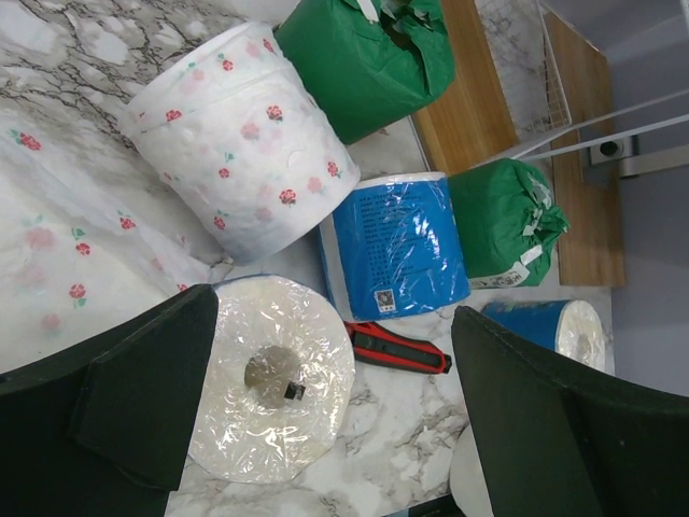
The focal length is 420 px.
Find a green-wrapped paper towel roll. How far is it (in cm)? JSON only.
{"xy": [510, 223], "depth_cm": 34.6}
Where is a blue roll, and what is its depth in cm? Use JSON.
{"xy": [391, 252], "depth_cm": 30.3}
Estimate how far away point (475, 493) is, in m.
0.427
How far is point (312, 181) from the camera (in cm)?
25.2
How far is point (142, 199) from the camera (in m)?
0.288
